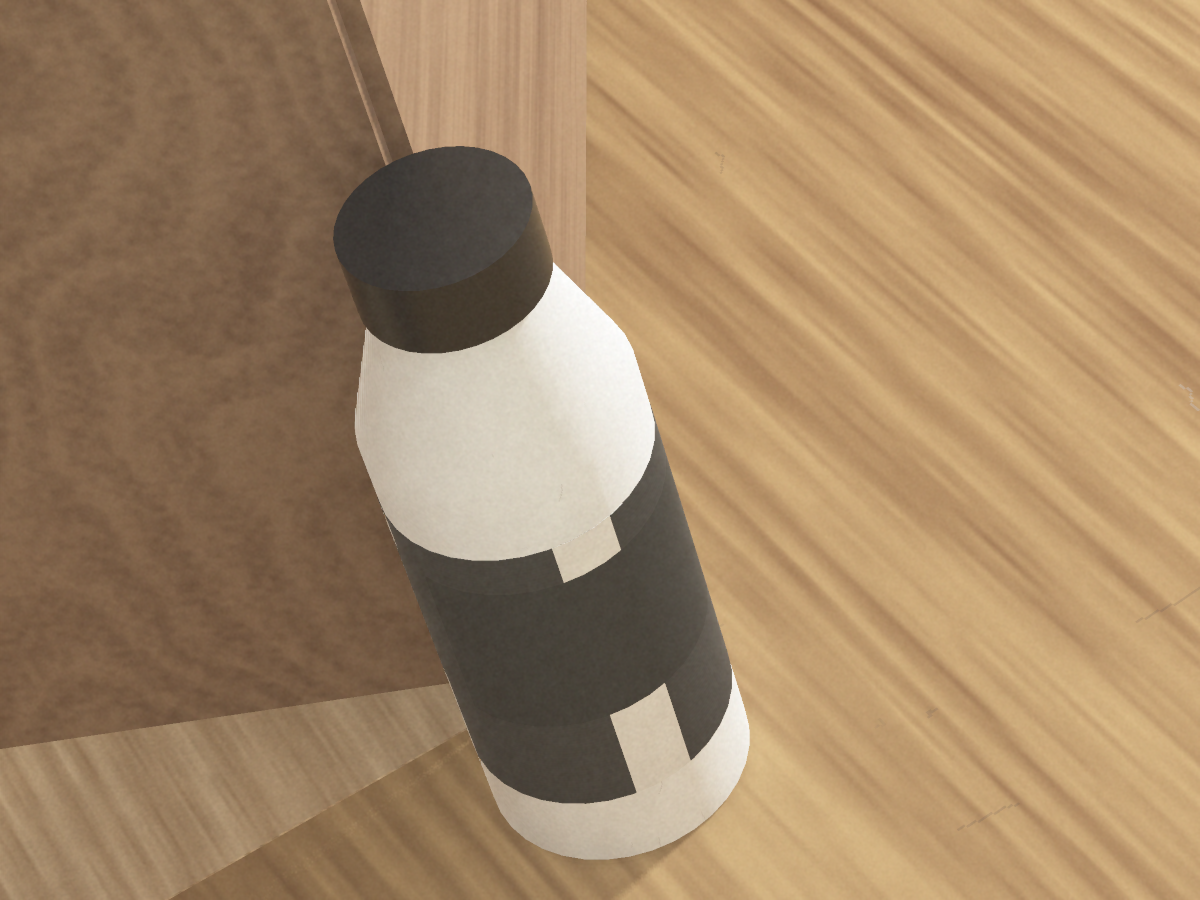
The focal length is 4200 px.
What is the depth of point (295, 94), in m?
0.62
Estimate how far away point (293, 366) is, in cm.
66.3
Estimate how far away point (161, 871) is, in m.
0.70
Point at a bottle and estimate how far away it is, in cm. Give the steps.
Pixel: (535, 513)
Edge pixels: (398, 552), (665, 452)
Apparent size = sqrt((665 - 398)^2 + (552 - 452)^2) = 285 px
Real size: about 4.4 cm
Depth = focal length * real size / apparent size = 4200 * 4.4 / 285 = 64.8 cm
